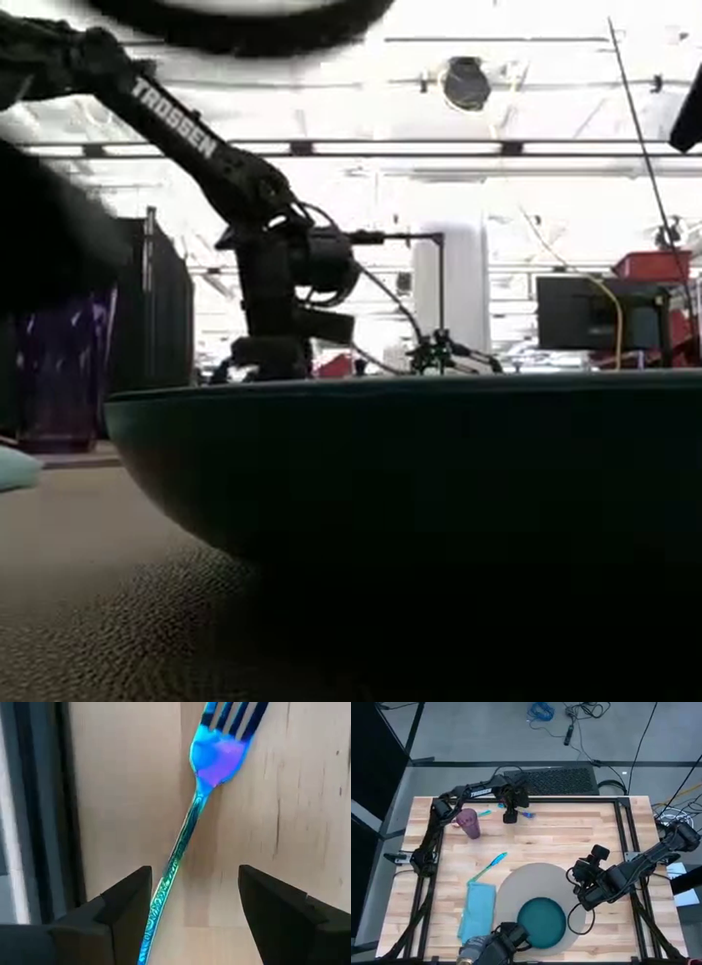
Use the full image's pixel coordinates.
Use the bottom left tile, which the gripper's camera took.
1. Please say distance from gripper finger tip until the iridescent blue fork @ (189, 827).
1: 0.02 m 2: 0.04 m
1
